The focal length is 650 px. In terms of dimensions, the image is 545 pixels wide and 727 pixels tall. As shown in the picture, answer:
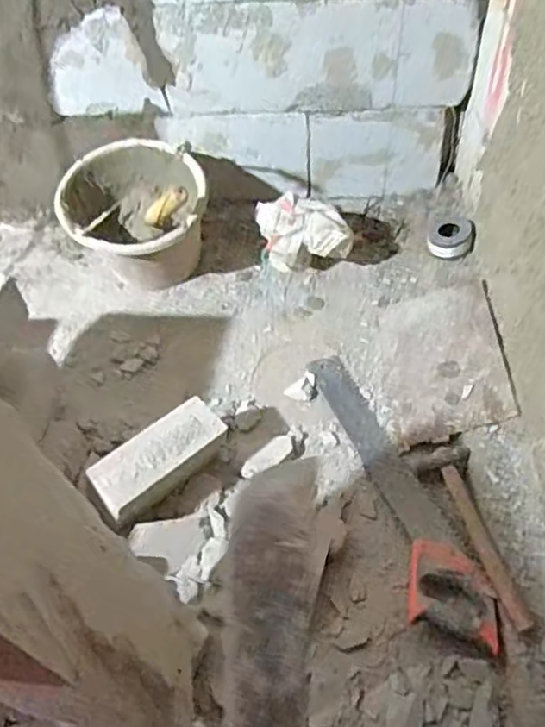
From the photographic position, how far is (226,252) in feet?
4.470

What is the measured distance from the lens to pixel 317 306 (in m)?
1.283

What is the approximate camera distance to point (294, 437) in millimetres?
1044

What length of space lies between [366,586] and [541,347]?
0.418 meters

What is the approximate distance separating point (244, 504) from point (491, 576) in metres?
0.567

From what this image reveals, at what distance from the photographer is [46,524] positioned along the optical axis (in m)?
0.578

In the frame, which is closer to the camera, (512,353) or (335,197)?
(512,353)

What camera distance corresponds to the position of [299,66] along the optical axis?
4.072ft

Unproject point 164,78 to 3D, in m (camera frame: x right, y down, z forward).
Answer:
(-0.204, -0.541, 1.250)

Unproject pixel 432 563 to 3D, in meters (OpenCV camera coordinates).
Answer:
(0.219, 0.274, 0.874)

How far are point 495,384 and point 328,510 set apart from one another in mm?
337

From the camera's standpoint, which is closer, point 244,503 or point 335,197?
point 244,503

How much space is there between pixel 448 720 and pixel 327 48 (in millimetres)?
1115

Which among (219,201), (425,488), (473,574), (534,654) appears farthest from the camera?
(219,201)

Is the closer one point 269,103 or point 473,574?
point 473,574

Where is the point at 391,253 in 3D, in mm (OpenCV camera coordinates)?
(251, -229, 1354)

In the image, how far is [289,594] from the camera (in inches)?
14.46

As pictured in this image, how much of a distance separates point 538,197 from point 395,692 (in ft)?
2.269

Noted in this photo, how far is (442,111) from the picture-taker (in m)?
1.293

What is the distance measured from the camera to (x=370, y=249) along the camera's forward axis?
53.61 inches

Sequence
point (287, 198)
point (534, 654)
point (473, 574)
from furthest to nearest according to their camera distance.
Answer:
1. point (287, 198)
2. point (473, 574)
3. point (534, 654)

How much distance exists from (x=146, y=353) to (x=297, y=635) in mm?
903

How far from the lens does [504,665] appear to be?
790mm
